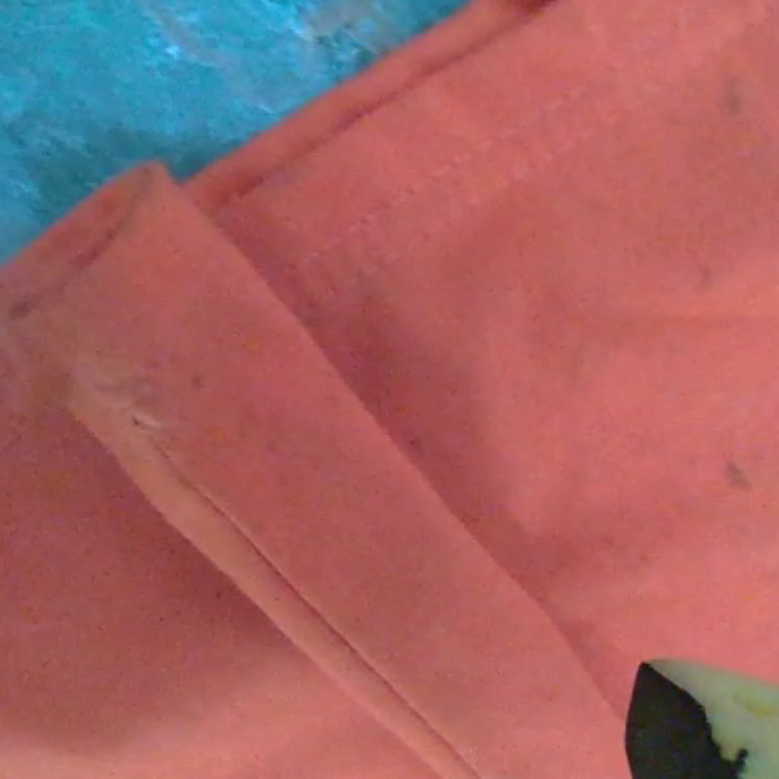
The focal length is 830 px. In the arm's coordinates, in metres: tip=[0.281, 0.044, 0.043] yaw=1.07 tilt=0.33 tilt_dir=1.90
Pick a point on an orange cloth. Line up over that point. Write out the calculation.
Orange cloth: pixel (322, 525)
Where the gripper would land: (267, 621)
Offset right in the image ≈ 0.008 m
Offset up in the image ≈ 0.014 m
Image right, in the arm's axes = (cos(yaw), sin(yaw)) = (cos(1.07), sin(1.07)) = (0.480, 0.877)
Image up, in the arm's axes = (-sin(yaw), cos(yaw)) = (-0.877, 0.480)
Move = offset right * image right + offset up * image up = 0.008 * (0.480, 0.877) + 0.014 * (-0.877, 0.480) = (-0.008, 0.014) m
Target = tip + move = (0.281, 0.044) + (-0.008, 0.014) = (0.273, 0.058) m
Distance to move = sqrt((-0.008)^2 + 0.014^2) = 0.016 m
Lined up before the move (within 0.02 m)? 0.016 < 0.02, so yes
